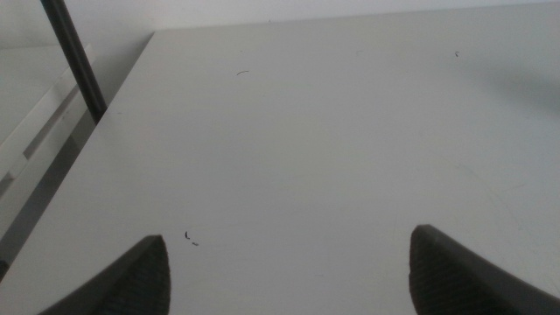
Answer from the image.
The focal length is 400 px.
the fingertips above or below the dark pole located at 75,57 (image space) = Below.
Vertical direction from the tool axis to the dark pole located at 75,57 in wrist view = Up.
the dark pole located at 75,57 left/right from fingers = Left 0.21 m.
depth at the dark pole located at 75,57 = 0.41 m.
